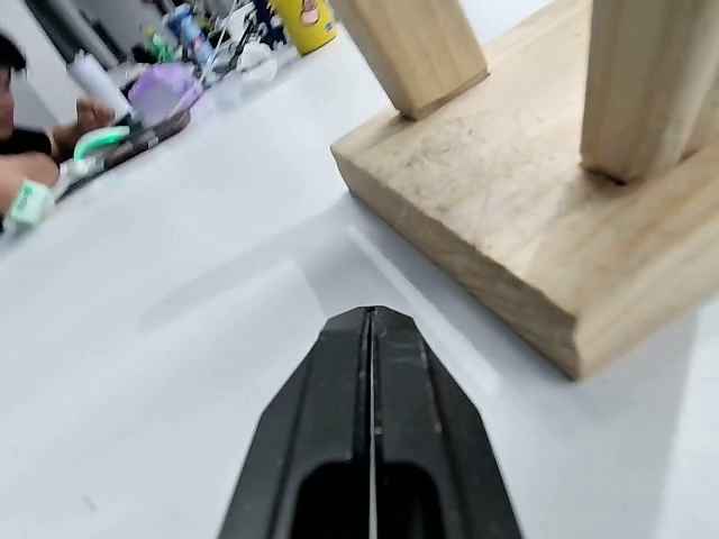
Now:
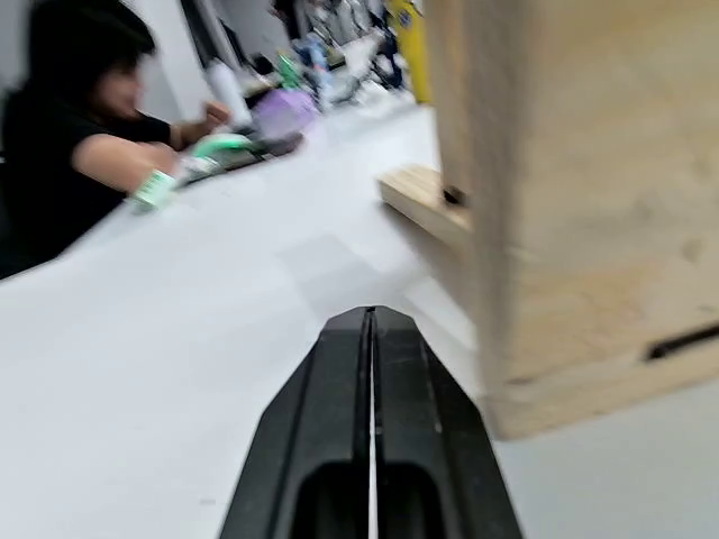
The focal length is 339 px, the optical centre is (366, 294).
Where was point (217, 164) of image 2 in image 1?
[98, 162]
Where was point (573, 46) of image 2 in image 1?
out of view
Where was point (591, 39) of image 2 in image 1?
out of view
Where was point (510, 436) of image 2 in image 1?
hidden
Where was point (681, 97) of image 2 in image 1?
out of view
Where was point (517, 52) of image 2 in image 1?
out of view
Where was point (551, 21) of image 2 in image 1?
out of view
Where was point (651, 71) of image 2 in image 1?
out of view
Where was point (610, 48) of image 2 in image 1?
out of view
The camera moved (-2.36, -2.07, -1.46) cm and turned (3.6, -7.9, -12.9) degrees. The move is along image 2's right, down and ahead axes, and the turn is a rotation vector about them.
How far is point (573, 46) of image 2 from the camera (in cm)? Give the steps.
In image 1: out of view, so can't triangulate
Depth: about 5.8 cm
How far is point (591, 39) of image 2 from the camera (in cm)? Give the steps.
In image 1: out of view, so can't triangulate
Depth: about 5.8 cm
